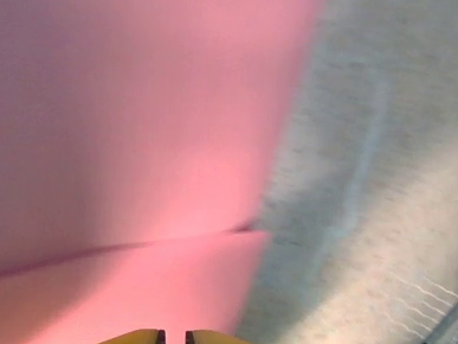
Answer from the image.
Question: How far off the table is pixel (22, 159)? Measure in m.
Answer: ~0.000 metres

